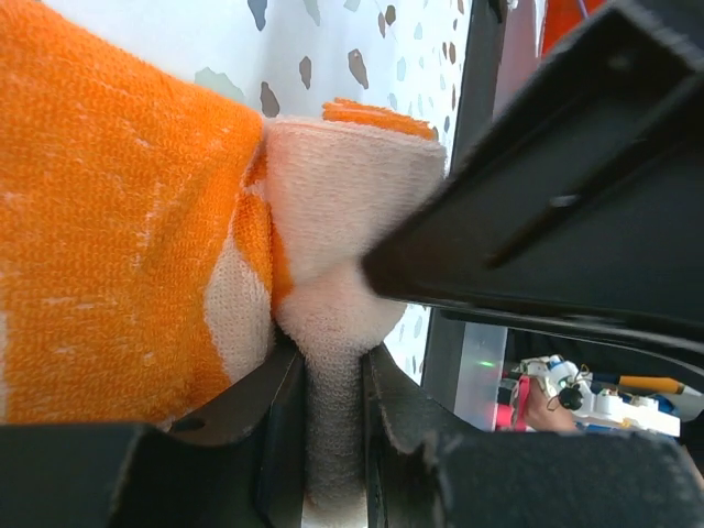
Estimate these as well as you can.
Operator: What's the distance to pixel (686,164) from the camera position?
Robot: 79 mm from the camera.
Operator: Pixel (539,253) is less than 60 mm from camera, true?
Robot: No
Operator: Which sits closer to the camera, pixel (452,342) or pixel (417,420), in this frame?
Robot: That's pixel (417,420).
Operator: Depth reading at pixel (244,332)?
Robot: The depth is 107 mm.
